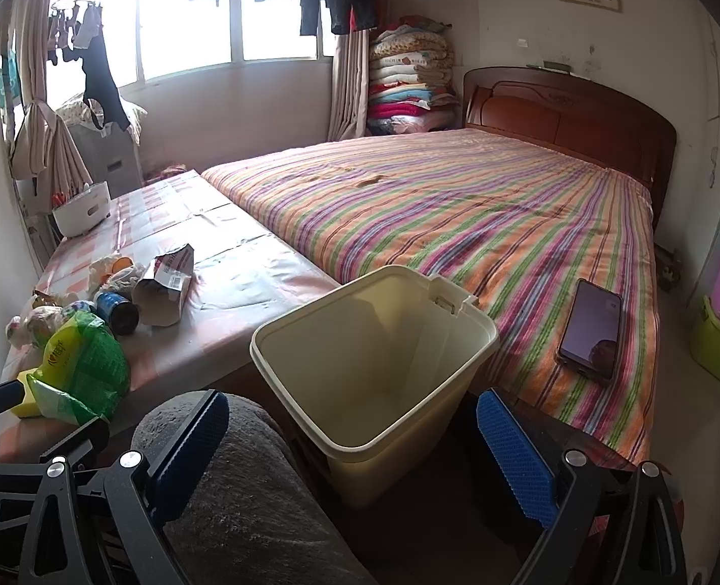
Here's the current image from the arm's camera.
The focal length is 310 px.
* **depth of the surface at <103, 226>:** 67.1cm
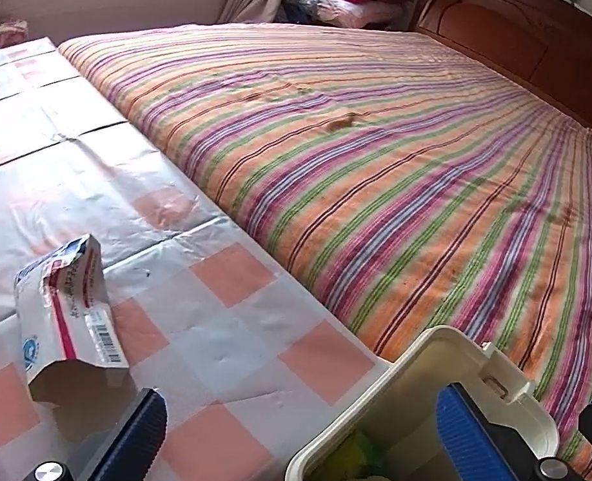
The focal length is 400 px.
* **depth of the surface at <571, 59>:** 159.4cm
